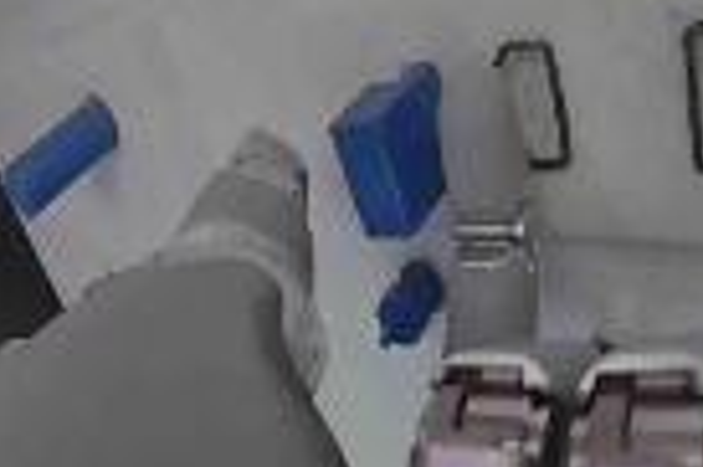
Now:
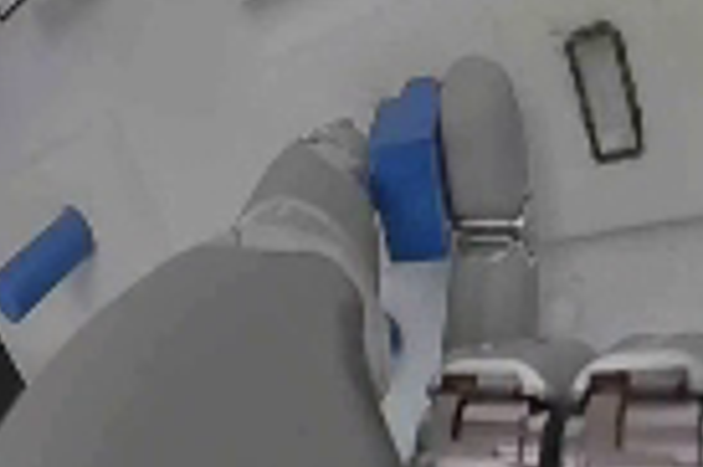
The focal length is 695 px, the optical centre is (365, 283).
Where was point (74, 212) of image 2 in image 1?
[99, 103]
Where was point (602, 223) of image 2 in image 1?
[692, 236]
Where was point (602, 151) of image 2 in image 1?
out of view
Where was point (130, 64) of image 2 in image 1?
out of view
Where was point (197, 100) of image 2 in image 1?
[242, 2]
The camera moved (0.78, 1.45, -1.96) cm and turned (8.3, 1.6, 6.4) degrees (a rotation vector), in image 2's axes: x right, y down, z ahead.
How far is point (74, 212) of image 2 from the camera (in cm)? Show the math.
Same point in image 1: (99, 103)
Lens distortion: too large to triangulate
Depth by eye ≈ 23.5 cm
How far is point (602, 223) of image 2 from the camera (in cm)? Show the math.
Same point in image 1: (692, 236)
Lens distortion: too large to triangulate
Depth by eye ≈ 14.7 cm
